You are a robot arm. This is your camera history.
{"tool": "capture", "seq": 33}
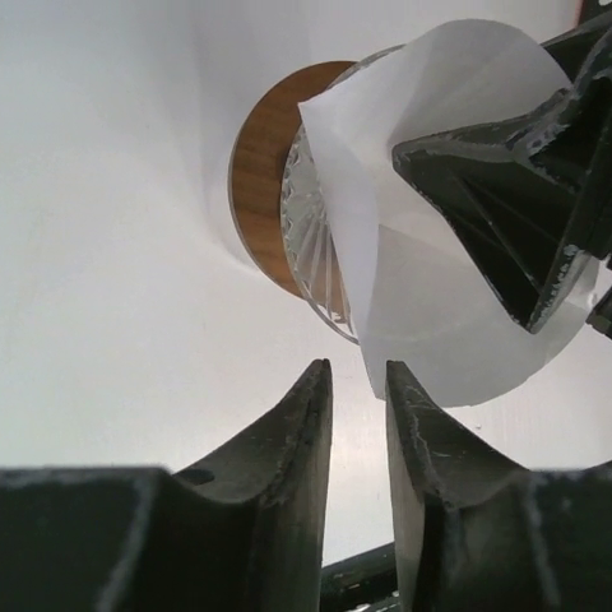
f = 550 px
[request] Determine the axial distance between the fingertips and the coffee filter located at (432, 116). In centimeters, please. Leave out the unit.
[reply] 8.6
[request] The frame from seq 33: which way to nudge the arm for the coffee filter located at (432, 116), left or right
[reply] right
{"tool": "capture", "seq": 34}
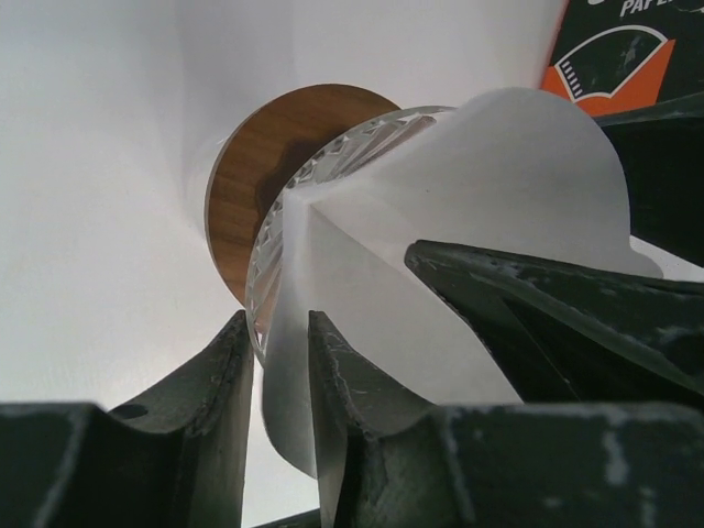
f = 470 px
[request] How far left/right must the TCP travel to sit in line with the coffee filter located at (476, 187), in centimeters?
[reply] 5.3 to the right
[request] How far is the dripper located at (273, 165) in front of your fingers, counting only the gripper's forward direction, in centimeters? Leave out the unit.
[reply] 5.9
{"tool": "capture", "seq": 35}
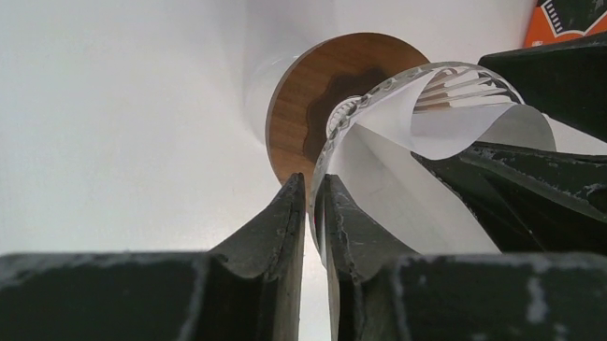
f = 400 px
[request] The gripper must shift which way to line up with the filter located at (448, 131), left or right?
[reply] right
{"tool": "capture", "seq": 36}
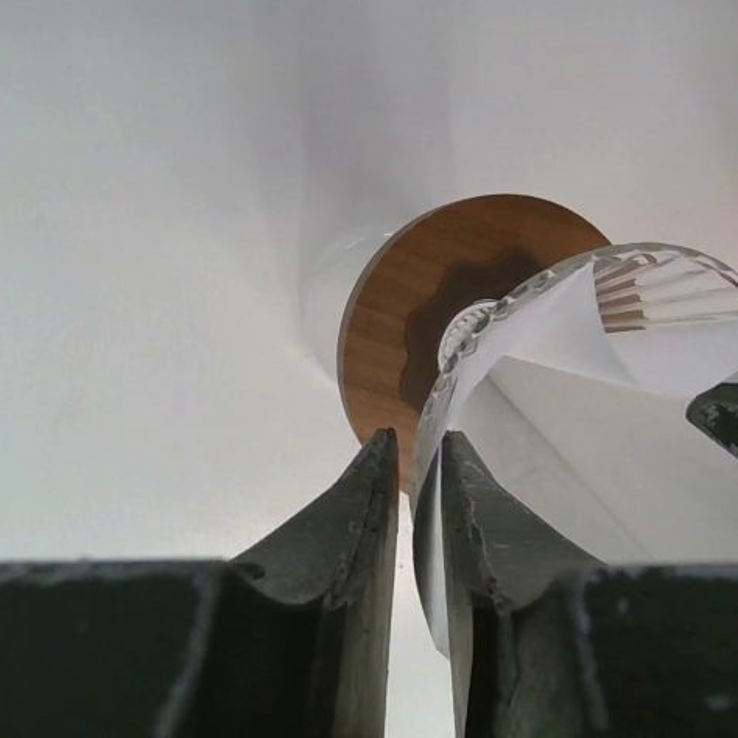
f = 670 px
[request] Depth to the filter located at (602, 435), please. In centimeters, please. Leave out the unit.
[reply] 16.7
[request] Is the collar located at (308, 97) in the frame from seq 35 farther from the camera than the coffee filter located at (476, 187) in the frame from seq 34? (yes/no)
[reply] yes
